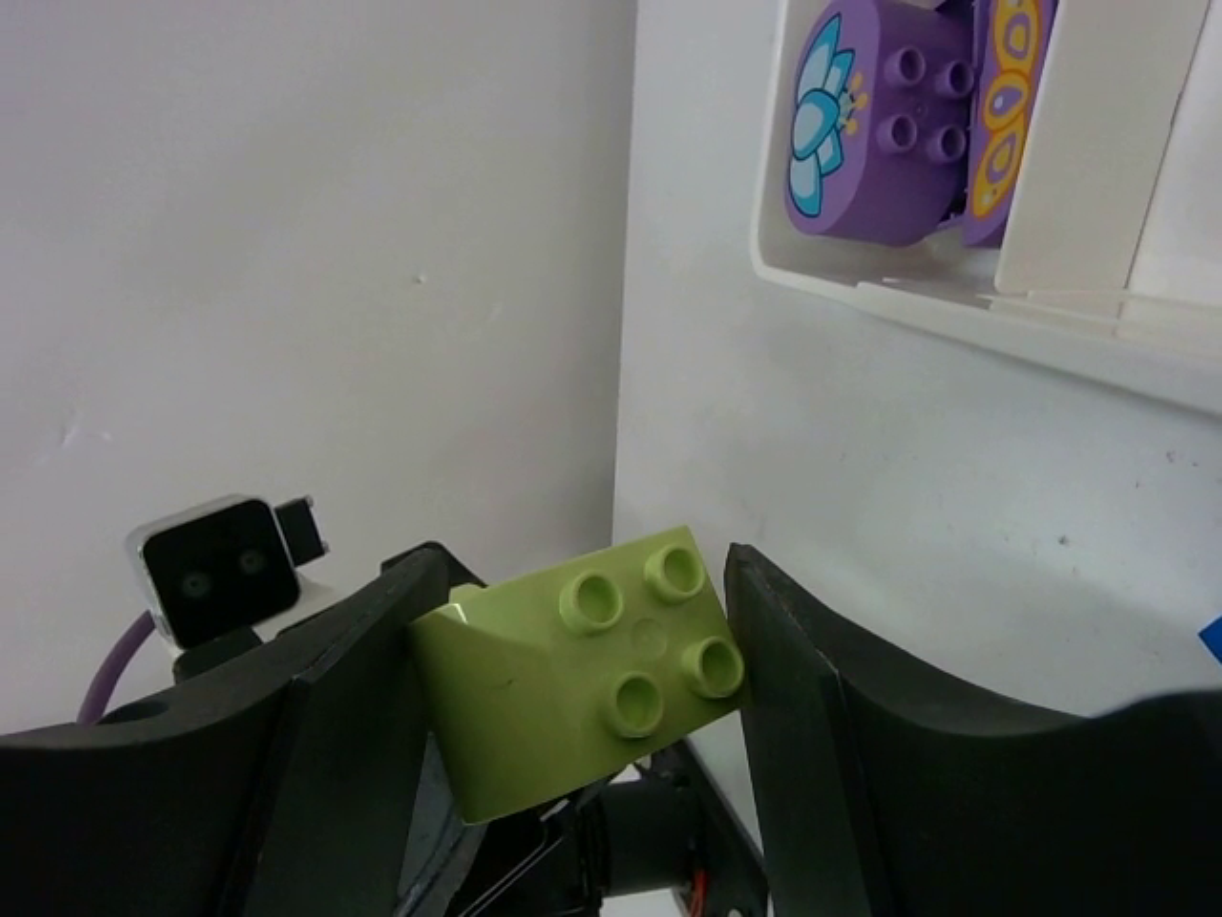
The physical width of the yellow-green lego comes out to 3.2cm.
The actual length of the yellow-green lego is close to 4.9cm.
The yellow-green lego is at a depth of 11.6cm.
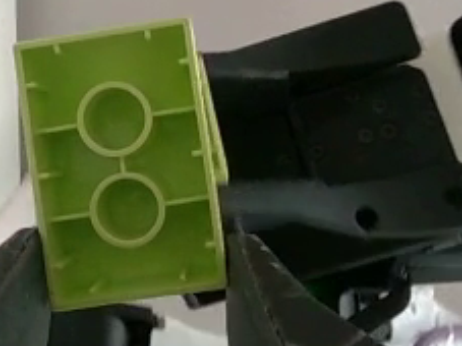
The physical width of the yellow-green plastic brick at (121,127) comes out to 3.3cm.
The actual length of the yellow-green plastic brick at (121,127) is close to 4.8cm.
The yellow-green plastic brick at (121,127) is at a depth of 14.2cm.
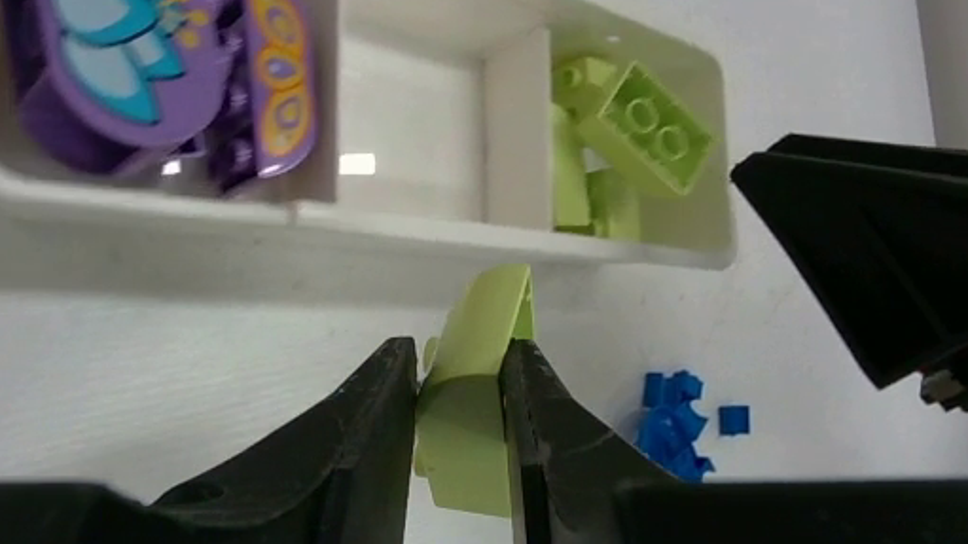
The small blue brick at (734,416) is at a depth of 39.7cm.
